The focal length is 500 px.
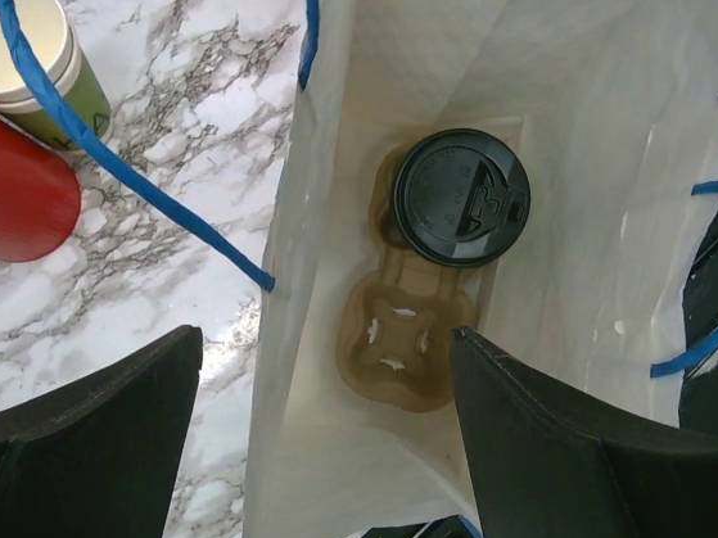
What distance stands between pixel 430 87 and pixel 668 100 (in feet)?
0.48

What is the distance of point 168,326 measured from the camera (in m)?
0.43

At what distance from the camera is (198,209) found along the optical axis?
1.453ft

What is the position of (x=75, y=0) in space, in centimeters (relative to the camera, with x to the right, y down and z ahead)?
(-26.5, -25.0, 45.8)

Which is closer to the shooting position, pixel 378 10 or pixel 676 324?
pixel 676 324

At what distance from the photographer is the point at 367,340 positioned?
0.42 m

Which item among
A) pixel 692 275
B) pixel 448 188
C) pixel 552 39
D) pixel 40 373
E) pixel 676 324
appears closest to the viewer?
pixel 676 324

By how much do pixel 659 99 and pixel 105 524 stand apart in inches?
10.45

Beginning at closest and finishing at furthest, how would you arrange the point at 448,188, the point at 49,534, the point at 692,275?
the point at 49,534 < the point at 448,188 < the point at 692,275

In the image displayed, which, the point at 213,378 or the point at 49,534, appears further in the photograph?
the point at 213,378

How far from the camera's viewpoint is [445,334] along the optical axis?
0.41 m

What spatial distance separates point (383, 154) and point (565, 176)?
0.16 m

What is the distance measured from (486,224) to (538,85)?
0.307ft

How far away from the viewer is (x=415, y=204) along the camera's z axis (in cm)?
32.0

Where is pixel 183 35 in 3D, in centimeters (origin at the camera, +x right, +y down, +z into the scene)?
(-16.3, -21.7, 46.0)

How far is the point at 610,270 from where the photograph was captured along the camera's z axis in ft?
0.80

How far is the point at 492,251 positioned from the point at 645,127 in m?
0.11

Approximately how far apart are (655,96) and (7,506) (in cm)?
27.6

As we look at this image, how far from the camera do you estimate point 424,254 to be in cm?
32.8

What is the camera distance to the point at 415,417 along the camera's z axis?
0.40m

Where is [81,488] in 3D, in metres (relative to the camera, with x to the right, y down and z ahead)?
(-0.045, 0.036, 0.080)

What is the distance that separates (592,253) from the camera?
26.6 cm

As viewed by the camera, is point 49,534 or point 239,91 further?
point 239,91
